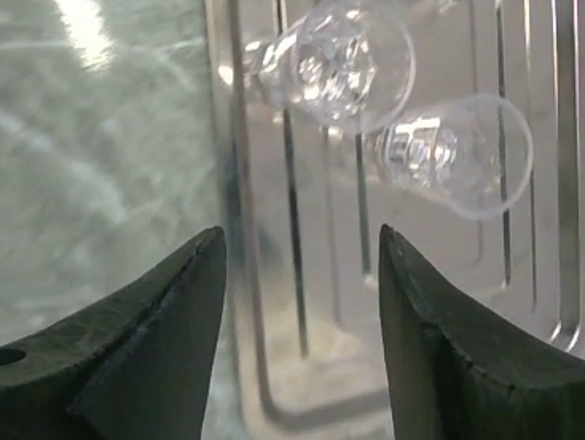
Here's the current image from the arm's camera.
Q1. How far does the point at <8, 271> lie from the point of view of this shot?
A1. 0.32 m

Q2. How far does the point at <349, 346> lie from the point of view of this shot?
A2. 0.39 m

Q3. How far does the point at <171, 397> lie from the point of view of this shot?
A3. 0.10 m

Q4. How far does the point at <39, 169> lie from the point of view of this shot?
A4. 0.31 m

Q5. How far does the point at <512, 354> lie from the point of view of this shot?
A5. 0.08 m

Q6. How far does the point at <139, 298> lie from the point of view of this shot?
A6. 0.10 m

